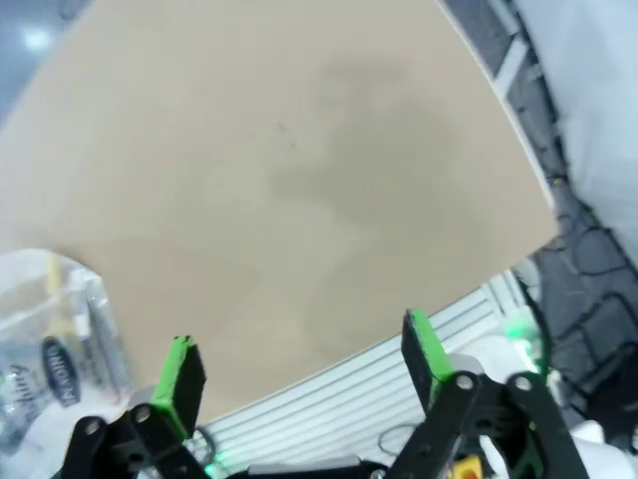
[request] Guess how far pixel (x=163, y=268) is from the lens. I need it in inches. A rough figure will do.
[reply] 18
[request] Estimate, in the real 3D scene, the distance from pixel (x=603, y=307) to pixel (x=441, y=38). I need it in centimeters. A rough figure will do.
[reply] 158
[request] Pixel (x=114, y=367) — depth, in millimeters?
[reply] 492
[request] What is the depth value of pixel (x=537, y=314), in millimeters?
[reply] 647
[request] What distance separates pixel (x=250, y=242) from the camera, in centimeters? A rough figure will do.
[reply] 43
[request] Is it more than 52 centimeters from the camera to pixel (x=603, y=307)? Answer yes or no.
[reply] Yes
